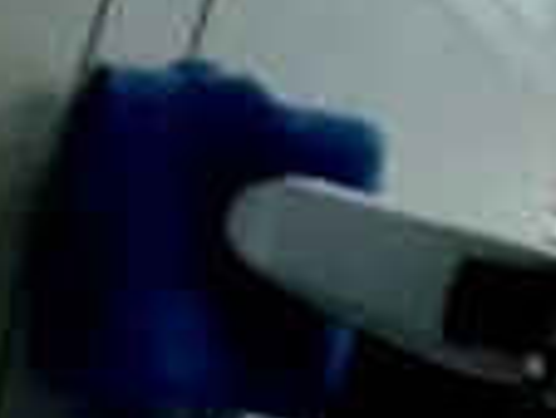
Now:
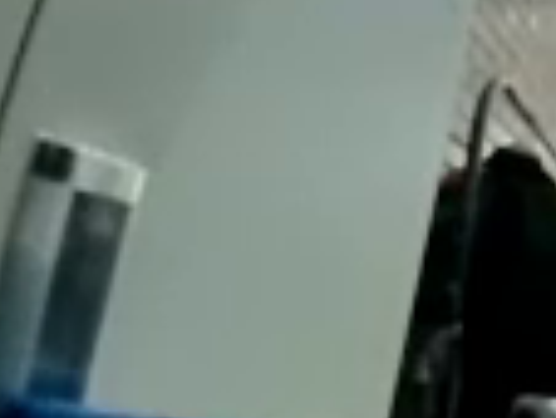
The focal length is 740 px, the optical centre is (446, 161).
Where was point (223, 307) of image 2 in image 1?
hidden
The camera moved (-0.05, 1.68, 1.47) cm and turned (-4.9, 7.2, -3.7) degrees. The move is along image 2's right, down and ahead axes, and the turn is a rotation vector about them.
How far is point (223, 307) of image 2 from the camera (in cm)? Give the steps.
Match in image 1: hidden, so can't triangulate
Depth ≈ 25.9 cm
